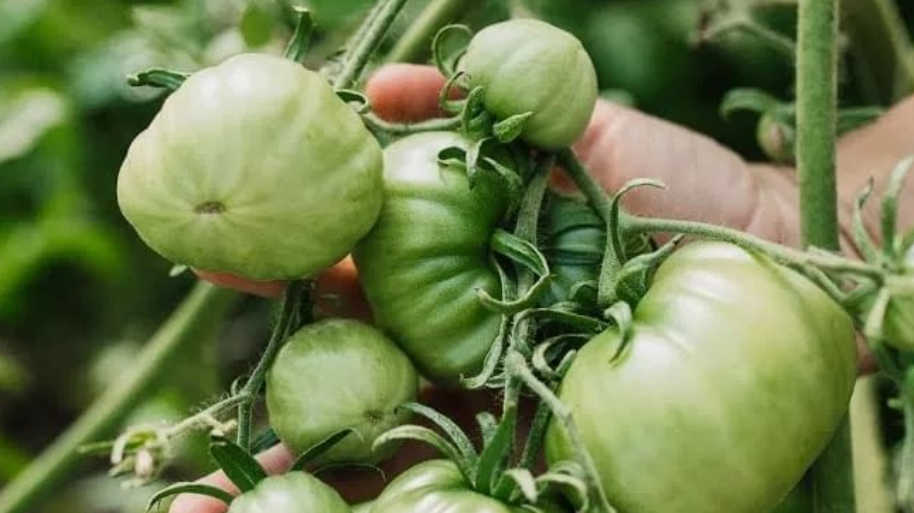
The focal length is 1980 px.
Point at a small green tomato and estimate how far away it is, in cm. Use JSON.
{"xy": [253, 173], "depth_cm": 47.5}
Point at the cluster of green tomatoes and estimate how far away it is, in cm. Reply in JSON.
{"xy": [502, 324], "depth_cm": 50.0}
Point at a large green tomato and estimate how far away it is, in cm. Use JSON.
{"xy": [710, 397], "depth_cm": 47.4}
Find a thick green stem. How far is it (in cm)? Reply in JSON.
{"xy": [824, 231], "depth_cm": 52.0}
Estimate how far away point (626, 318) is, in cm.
48.4
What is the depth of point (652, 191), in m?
0.64
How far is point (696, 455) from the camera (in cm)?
47.6
